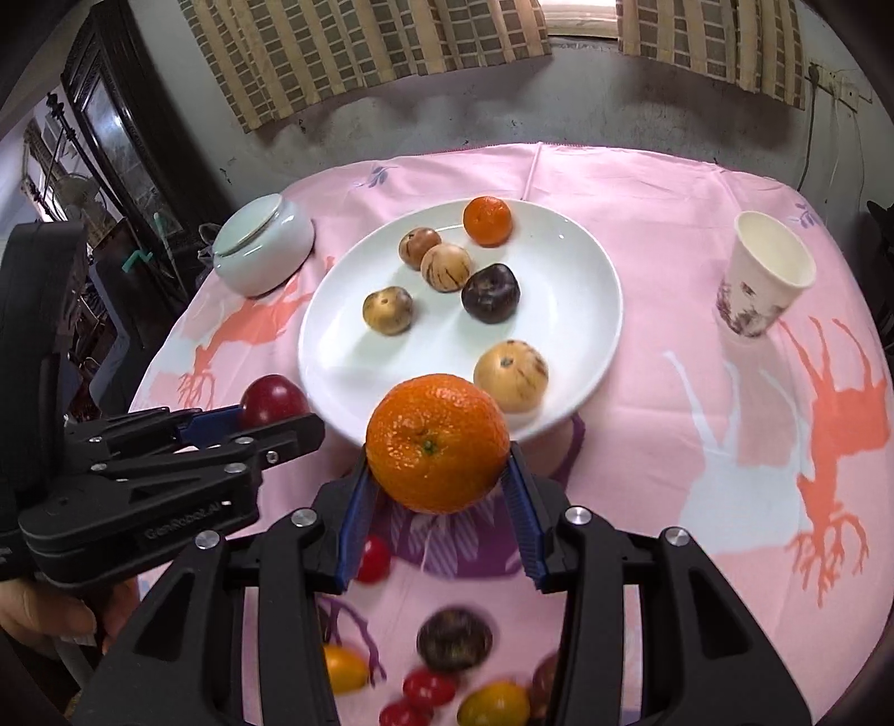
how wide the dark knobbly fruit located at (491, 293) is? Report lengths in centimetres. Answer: 4.4 centimetres
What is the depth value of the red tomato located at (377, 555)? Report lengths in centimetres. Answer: Its depth is about 17.8 centimetres.
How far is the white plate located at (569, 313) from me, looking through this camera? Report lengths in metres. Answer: It's about 0.245 metres away.
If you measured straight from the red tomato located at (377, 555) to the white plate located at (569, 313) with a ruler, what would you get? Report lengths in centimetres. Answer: Around 21.3 centimetres.
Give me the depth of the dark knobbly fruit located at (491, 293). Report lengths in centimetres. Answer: It's 24.6 centimetres away.
